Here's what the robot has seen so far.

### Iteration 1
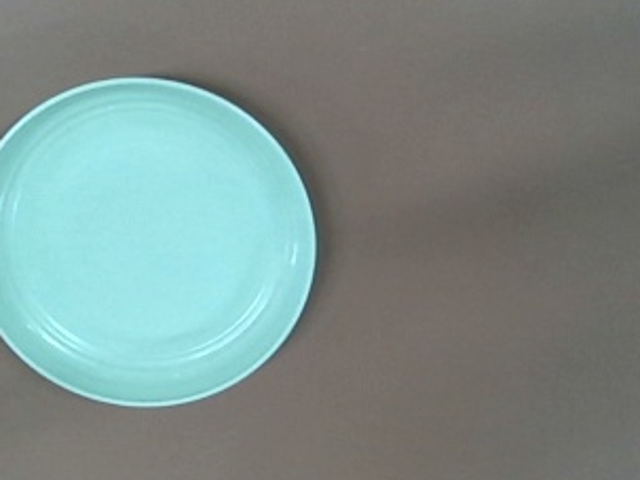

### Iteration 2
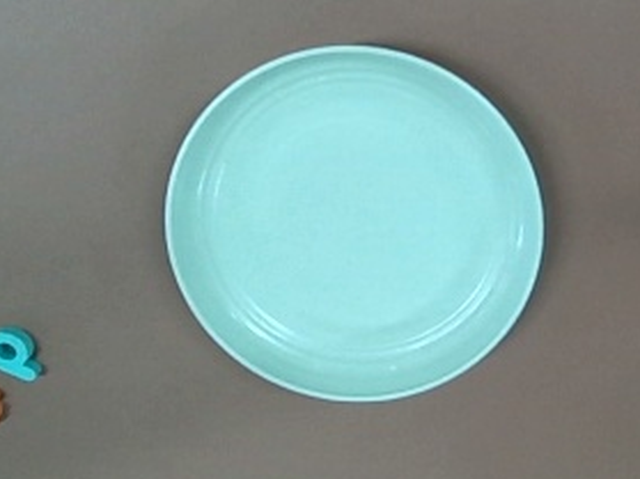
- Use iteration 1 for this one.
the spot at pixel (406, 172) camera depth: 48.7 cm
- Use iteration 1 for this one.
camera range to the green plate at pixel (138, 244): 47.9 cm
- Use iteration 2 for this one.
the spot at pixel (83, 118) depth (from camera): 49.6 cm
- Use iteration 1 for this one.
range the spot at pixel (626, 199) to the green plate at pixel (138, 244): 29.4 cm
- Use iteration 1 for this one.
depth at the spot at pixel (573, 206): 50.5 cm
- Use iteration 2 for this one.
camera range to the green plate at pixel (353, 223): 49.1 cm
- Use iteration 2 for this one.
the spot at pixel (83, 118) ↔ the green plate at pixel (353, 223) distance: 15.3 cm
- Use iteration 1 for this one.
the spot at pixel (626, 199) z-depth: 50.7 cm
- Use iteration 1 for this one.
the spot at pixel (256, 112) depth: 46.6 cm
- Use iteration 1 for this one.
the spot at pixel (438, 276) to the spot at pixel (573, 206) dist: 9.1 cm
